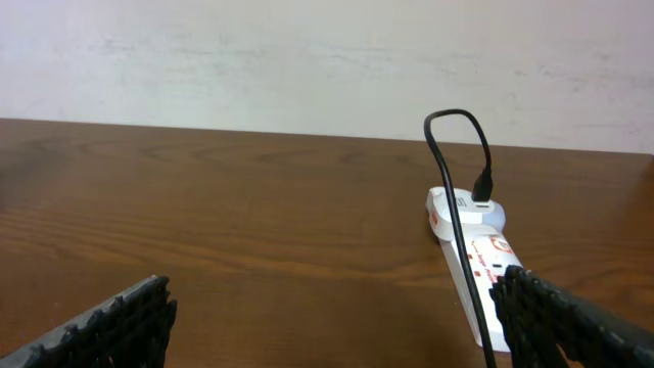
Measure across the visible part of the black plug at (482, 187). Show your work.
Real size ≈ 3.4 cm
Endpoints: (479, 202), (487, 169)
Apparent size = √((487 - 479)² + (202 - 169)²) = 34 px
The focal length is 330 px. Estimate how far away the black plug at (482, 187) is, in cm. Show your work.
Distance = focal length × real size / apparent size = 330 × 3.4 / 34 = 33.0 cm
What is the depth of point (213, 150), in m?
0.548
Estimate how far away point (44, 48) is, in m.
0.572
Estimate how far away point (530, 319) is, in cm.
7.9
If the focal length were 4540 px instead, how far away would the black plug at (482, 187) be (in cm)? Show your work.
Distance = focal length × real size / apparent size = 4540 × 3.4 / 34 = 454.0 cm
